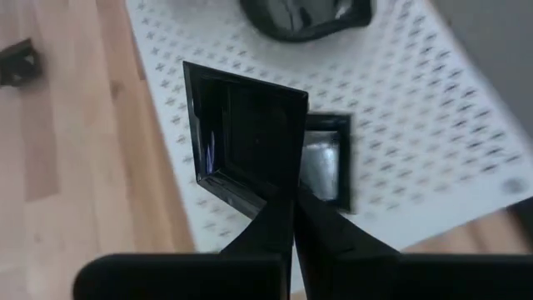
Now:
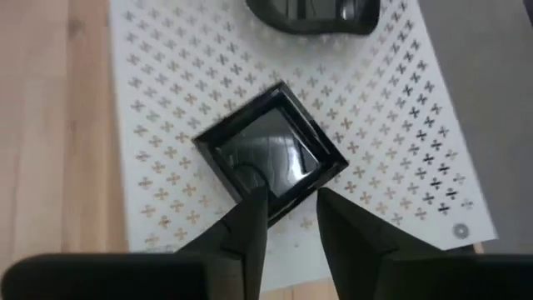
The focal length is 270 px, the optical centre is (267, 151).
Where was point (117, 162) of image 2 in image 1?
[172, 195]
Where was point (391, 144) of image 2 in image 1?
[417, 118]
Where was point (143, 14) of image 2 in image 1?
[171, 62]
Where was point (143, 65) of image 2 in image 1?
[179, 104]
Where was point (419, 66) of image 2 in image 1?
[428, 38]
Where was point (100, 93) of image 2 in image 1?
[146, 139]
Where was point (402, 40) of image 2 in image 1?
[405, 19]
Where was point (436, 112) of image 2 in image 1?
[457, 76]
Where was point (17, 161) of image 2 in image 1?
[94, 211]
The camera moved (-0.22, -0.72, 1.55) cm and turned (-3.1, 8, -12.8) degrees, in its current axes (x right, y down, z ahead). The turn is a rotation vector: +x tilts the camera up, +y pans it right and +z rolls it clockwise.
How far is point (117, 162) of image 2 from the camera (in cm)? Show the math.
Same point in image 1: (172, 195)
Lens distortion: small
Without the rotation = (172, 195) rotated by (3.1, -8, 12.8) degrees = (122, 155)
Shift in y = 155 - 162 = -7 px, too small to triangulate
Estimated depth ≈ 29.0 cm
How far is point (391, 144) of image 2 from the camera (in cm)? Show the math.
Same point in image 1: (417, 118)
Lens distortion: small
Without the rotation = (417, 118) rotated by (3.1, -8, 12.8) degrees = (377, 134)
Shift in x = 377 - 391 = -14 px
Pixels from centre = 377 - 267 = 110 px
Depth = (focal length · move right - pixels from centre · move ahead) / shift = (270 · (-0.22) - 110 · 1.55) / (-14) = (-59.4 - 170.5) / (-14) = -229.9 / (-14) = 16.4 cm
